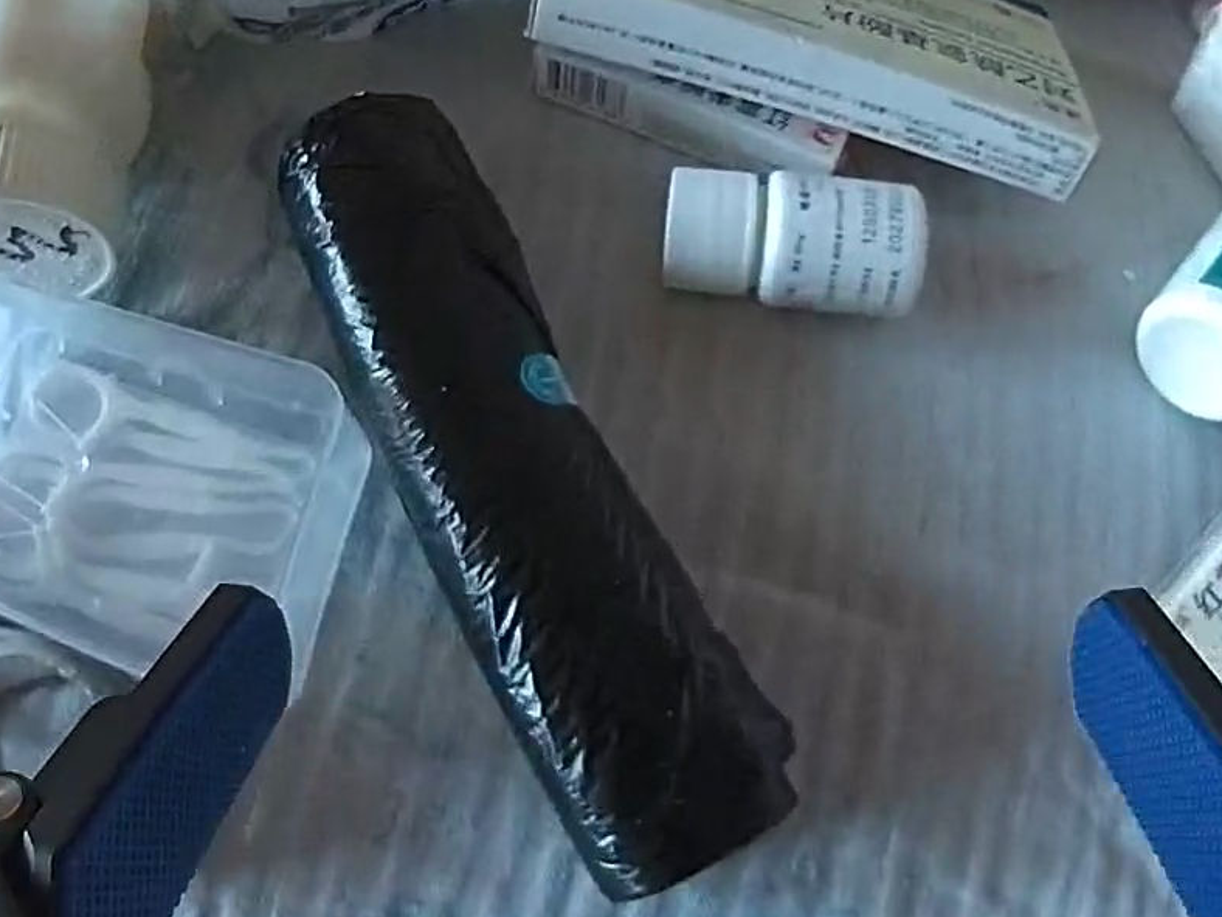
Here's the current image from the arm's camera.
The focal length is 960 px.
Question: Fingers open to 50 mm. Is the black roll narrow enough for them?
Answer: yes

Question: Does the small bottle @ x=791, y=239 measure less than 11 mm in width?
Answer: no

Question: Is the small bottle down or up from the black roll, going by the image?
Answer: up

